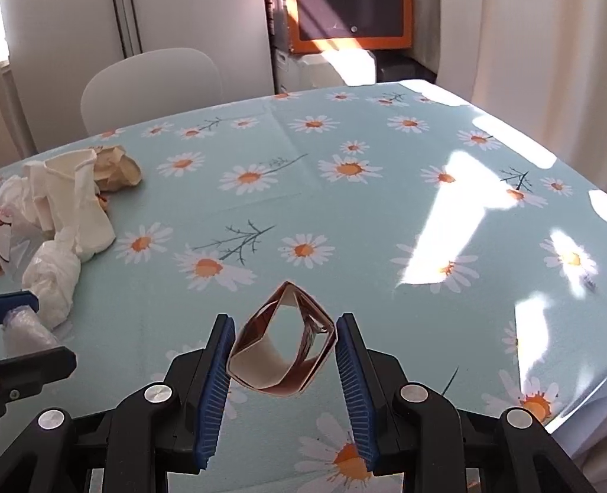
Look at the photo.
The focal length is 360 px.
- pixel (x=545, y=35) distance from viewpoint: 59 centimeters
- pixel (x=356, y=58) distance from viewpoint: 104 centimeters
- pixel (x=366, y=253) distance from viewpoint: 28 centimeters
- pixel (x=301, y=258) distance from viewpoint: 28 centimeters
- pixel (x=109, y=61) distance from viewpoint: 104 centimeters
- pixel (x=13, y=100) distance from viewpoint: 97 centimeters
